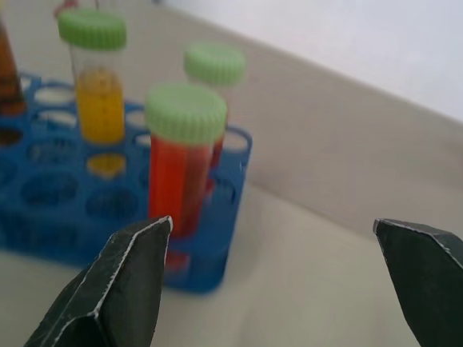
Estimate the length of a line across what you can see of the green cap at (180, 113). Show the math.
Physical size ≈ 3.3 cm
Edges: (145, 110), (226, 118)
Size in the image = sqrt((226 - 145)^2 + (118 - 110)^2) = 81 px
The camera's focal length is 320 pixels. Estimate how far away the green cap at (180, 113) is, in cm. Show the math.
Distance from the camera = focal length * physical size / size in the image = 320 * 3.3 / 81 = 13.0 cm
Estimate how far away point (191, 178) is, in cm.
14.9
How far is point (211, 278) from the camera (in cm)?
19.3
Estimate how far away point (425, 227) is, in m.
0.082
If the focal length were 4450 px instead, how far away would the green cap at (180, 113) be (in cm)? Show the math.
Distance from the camera = focal length * physical size / size in the image = 4450 * 3.3 / 81 = 181.3 cm
